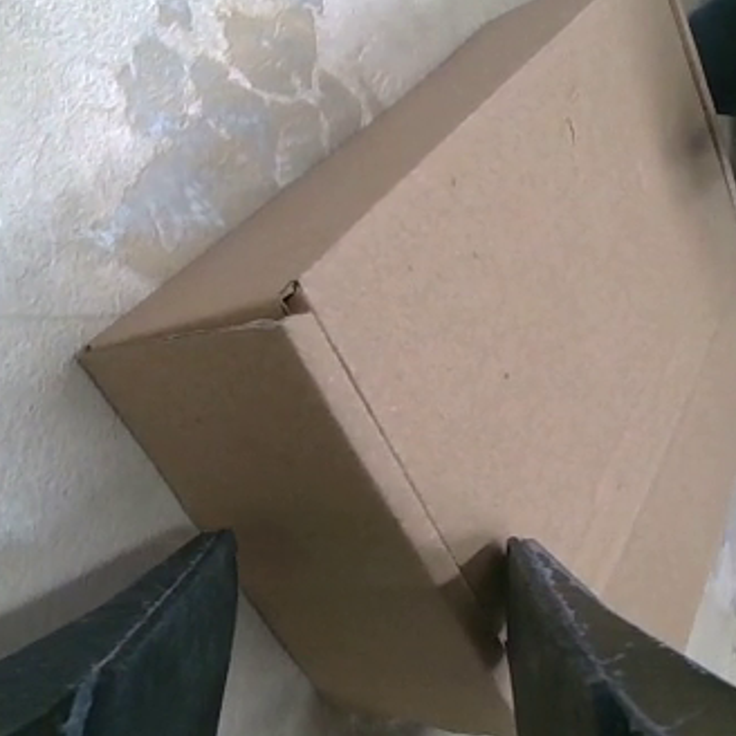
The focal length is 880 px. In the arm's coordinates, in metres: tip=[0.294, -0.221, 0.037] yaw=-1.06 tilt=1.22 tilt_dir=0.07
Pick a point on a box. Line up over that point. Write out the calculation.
Box: pixel (479, 337)
Where the gripper would land: (367, 555)
Gap right in the image ≈ 0.006 m
Gap up in the image ≈ 0.036 m
Image right, in the arm's axes = (cos(yaw), sin(yaw)) = (cos(-1.06), sin(-1.06)) = (0.489, -0.872)
Image up, in the arm's axes = (-sin(yaw), cos(yaw)) = (0.872, 0.489)
Move = gap right * image right + gap up * image up = 0.006 * (0.489, -0.872) + 0.036 * (0.872, 0.489) = (0.034, 0.012) m
Goal = tip + move = (0.294, -0.221) + (0.034, 0.012) = (0.328, -0.209) m
Length of the move = sqrt(0.034^2 + 0.012^2) = 0.036 m
Lined up before the move (within 0.02 m)? 0.036 >= 0.02, so no
